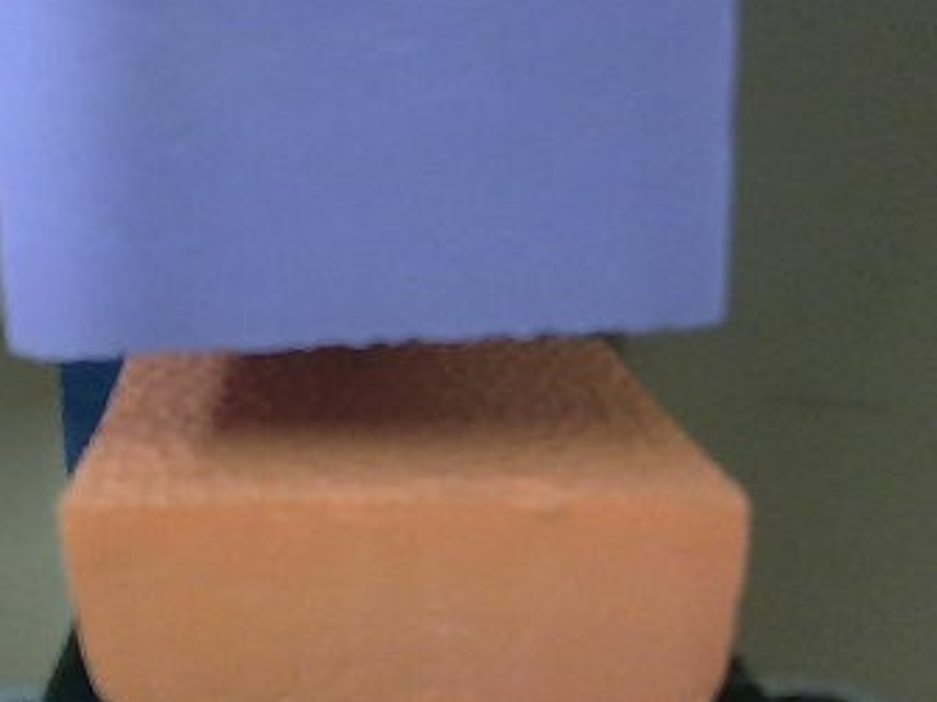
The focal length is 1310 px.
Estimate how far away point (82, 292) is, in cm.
10.6
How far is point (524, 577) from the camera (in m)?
0.111
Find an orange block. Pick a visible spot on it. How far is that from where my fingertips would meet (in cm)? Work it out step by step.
Where the fingertips would meet: pixel (383, 606), depth ≈ 15.9 cm
Orange block: pixel (406, 594), depth ≈ 11.1 cm
Forward = object depth - fingertip depth = 11.1 - 15.9 = -4.8 cm
Right of the fingertips ≈ -0.1 cm
Down from the fingertips ≈ -1.3 cm
Total distance = √(forward² + right² + down²) = √((-4.8)² + (-0.1)² + (-1.3)²) = 5.0 cm
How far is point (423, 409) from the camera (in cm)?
12.7
